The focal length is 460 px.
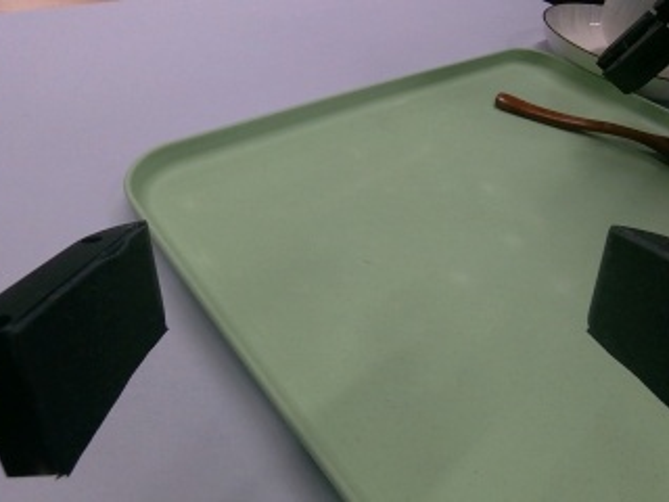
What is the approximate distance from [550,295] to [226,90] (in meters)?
0.24

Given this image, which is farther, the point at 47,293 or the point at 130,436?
the point at 130,436

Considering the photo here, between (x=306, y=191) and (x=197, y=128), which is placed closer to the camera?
(x=306, y=191)

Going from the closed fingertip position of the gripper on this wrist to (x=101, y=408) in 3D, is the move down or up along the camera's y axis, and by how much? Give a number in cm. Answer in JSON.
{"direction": "down", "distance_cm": 2.4}

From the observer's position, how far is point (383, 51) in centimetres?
38.9

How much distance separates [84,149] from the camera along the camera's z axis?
9.79 inches

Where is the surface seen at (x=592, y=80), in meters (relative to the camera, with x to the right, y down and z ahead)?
(0.214, -0.142, 0.369)

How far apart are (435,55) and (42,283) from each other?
395mm

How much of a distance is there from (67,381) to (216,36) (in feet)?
1.19

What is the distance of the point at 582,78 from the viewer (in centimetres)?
37.5

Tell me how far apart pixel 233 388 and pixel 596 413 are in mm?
138

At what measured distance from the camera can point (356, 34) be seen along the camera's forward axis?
40.6 centimetres

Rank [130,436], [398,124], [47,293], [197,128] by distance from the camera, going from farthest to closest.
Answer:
[398,124] > [197,128] > [130,436] > [47,293]

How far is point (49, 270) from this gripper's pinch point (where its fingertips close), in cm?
7.0

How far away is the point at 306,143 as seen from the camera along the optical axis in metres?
0.27

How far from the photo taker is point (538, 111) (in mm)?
327

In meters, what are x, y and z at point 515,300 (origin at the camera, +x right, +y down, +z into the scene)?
(0.083, 0.022, 0.206)

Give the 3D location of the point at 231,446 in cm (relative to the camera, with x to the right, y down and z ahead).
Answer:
(-3.4, 6.4, 14.9)

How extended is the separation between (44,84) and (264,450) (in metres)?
0.27

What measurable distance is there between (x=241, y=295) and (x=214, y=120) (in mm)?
142

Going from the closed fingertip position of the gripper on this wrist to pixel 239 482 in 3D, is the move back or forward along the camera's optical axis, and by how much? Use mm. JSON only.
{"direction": "forward", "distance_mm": 31}

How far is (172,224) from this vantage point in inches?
8.42

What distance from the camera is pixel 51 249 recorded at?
19.7 cm

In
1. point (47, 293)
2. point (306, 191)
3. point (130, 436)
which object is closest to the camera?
point (47, 293)

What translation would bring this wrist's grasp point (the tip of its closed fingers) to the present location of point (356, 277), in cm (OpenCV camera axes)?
(-0.3, 1.0, 9.2)

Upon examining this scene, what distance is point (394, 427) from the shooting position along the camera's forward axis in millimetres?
158

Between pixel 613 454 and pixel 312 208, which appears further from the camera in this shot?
pixel 312 208
